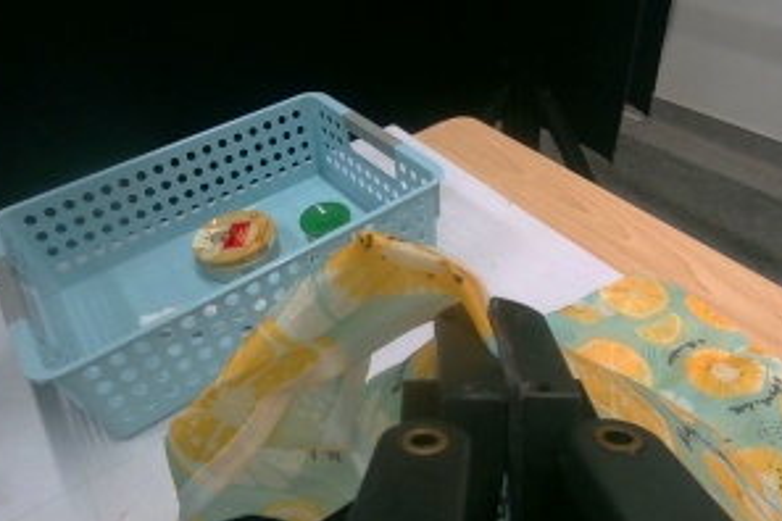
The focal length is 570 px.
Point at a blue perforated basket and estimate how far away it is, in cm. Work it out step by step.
Position in the image: (19, 298)
Edge pixels: (14, 342), (442, 177)
Span in pixels = √((442 − 14)² + (342 − 177)²) = 459 px
Physical span ≈ 28.9 cm
Depth = focal length × physical span ÷ span in pixels = 570 × 28.9 ÷ 459 = 35.9 cm
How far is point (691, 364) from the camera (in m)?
0.37
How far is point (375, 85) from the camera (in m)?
1.18
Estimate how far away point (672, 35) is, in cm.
164.3
